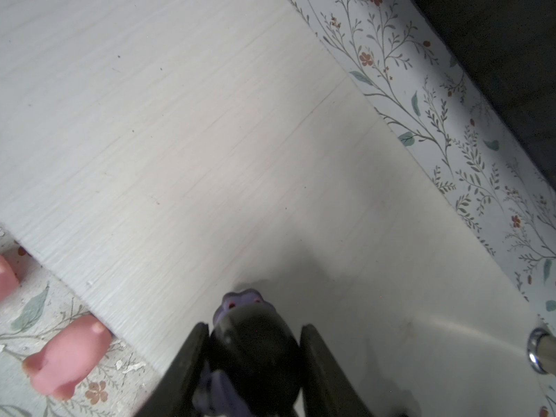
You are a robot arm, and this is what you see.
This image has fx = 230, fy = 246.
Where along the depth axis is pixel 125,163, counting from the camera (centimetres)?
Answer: 11.2
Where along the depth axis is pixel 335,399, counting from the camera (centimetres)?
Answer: 6.4
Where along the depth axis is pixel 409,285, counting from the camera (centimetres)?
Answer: 16.6
